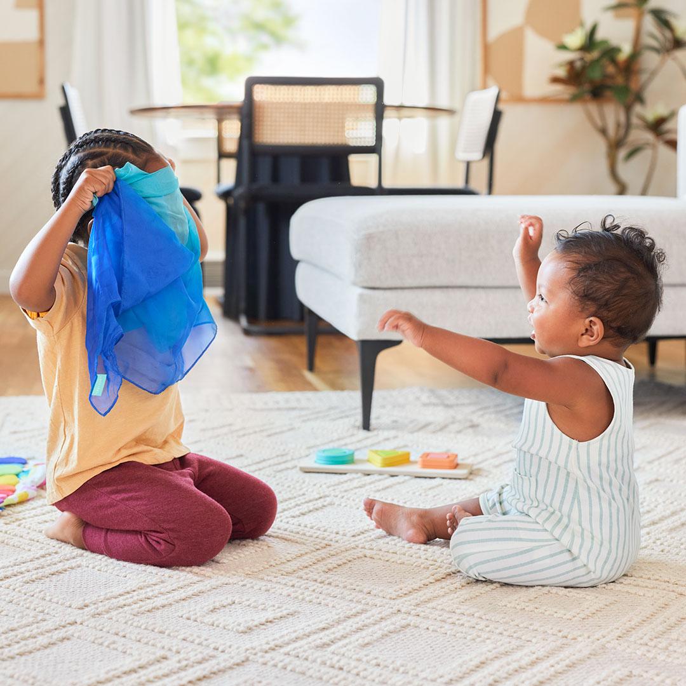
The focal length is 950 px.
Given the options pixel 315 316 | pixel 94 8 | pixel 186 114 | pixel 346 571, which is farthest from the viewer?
pixel 94 8

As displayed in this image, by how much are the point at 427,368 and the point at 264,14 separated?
8.89 feet

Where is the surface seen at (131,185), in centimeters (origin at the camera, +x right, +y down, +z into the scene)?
(-27, -20, 120)

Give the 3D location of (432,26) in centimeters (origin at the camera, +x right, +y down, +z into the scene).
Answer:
(42, -148, 446)

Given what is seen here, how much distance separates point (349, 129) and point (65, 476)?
211 cm

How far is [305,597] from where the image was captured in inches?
43.1

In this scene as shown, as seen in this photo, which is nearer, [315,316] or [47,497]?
[47,497]

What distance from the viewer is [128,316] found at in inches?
47.7

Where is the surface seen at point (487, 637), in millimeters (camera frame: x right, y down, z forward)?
(151, 307, 991)

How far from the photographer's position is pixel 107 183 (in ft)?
3.78

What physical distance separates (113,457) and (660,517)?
2.63ft

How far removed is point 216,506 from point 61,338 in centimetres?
29

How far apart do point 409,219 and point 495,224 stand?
18 centimetres

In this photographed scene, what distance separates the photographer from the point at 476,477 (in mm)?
1621

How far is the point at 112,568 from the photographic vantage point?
3.88 ft

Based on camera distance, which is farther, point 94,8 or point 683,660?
point 94,8

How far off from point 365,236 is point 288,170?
5.25 ft

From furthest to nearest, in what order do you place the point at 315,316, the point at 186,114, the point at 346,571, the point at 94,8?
1. the point at 94,8
2. the point at 186,114
3. the point at 315,316
4. the point at 346,571

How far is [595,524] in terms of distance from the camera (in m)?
1.14

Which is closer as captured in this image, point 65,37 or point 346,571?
point 346,571

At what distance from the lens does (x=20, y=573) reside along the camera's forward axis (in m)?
1.16

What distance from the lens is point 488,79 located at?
15.0 feet

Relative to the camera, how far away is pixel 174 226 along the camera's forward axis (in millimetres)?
1263
